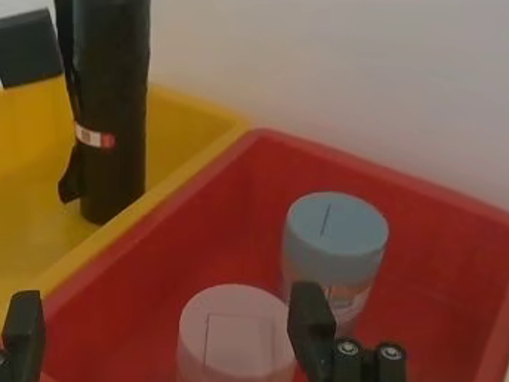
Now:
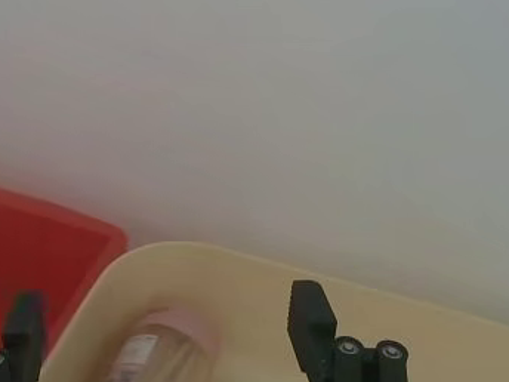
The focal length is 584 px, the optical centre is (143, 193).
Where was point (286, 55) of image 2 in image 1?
out of view
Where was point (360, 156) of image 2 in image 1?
out of view
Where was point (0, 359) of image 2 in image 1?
on the gripper
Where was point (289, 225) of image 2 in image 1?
out of view
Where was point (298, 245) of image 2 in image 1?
out of view
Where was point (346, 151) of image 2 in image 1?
out of view
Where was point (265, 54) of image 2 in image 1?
out of view
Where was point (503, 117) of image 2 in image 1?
out of view
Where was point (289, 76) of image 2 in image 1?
out of view
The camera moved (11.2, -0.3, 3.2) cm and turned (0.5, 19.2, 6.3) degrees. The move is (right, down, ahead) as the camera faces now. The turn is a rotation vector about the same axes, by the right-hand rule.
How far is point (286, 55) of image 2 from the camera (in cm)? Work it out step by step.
Same point in image 1: out of view, so can't triangulate
Depth ≈ 27.7 cm
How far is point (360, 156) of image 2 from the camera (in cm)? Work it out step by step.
Same point in image 1: out of view, so can't triangulate
Depth ≈ 28.7 cm
